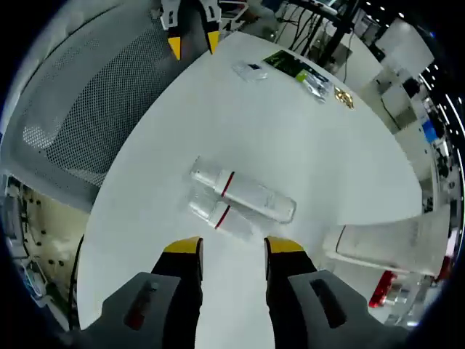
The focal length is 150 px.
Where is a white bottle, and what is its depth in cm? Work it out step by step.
Location: (231, 185)
Edges: (238, 202), (249, 177)
Apparent size = √((249 − 238)² + (202 − 177)²) = 27 px
Real size ≈ 2.9 cm
Depth = focal length × real size / apparent size = 150 × 2.9 / 27 = 16.1 cm
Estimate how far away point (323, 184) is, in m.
0.20
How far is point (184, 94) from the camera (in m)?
0.21
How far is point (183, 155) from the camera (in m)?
0.18
